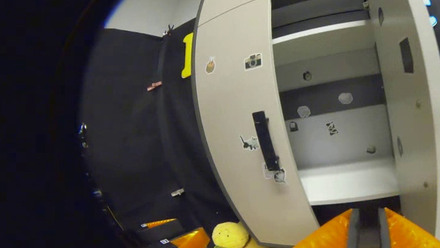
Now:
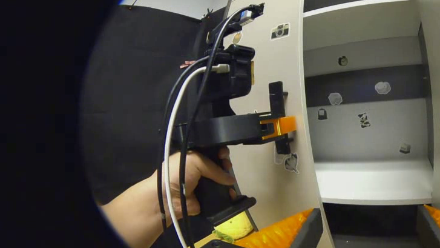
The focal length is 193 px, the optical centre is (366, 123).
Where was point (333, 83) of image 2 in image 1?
[300, 97]
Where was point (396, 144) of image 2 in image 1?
[362, 146]
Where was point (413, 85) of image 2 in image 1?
[372, 94]
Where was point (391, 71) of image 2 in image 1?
[352, 83]
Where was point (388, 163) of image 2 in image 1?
[358, 164]
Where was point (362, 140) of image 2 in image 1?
[332, 146]
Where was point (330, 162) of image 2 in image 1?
[307, 169]
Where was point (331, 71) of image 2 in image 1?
[298, 86]
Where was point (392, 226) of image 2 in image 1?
[371, 218]
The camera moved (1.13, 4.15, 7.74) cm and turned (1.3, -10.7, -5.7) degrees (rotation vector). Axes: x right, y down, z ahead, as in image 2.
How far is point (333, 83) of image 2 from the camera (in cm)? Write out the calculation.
In image 1: (300, 97)
Lens distortion: too large to triangulate
Depth ≈ 62.0 cm
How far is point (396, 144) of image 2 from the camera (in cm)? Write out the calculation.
In image 1: (362, 146)
Lens distortion: small
With the camera's turn undone = (362, 146) rotated by (-1.3, 10.7, 5.7) degrees = (396, 152)
Shift in y = 152 - 144 = 8 px, too small to triangulate
Depth ≈ 61.6 cm
